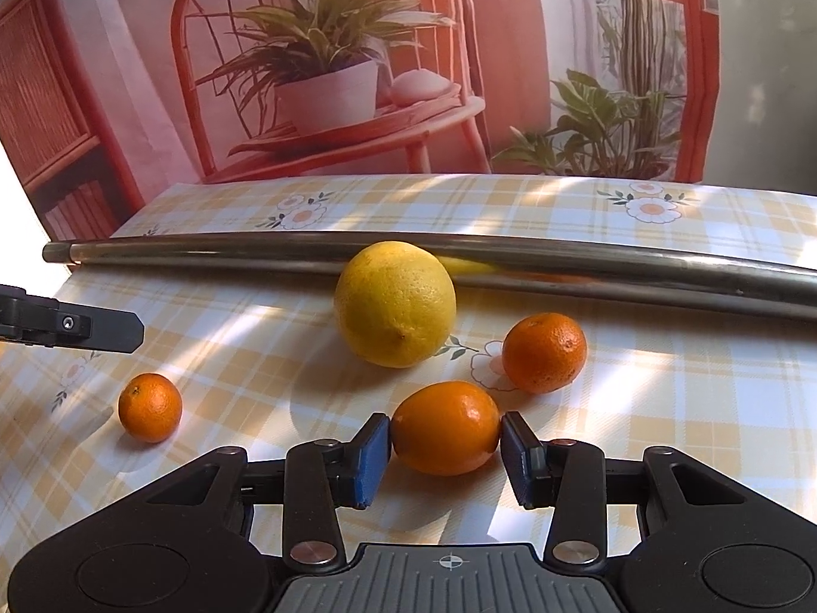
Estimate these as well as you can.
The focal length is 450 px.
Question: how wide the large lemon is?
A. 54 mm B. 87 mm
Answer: A

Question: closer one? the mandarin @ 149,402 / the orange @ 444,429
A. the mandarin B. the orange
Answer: B

